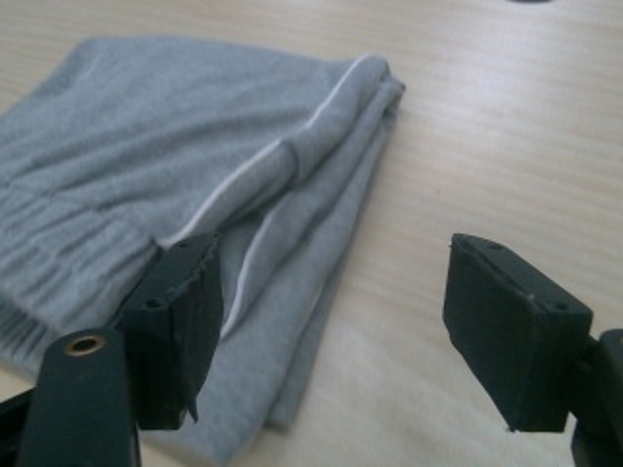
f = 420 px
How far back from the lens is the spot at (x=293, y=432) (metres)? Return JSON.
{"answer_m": 0.149}
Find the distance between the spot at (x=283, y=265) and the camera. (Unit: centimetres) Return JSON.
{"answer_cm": 17.1}
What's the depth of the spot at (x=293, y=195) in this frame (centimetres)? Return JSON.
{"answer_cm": 17.5}
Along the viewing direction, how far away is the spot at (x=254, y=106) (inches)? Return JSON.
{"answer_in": 8.0}
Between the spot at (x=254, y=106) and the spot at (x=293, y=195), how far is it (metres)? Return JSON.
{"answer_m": 0.058}
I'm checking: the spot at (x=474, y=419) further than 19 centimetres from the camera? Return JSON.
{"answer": false}
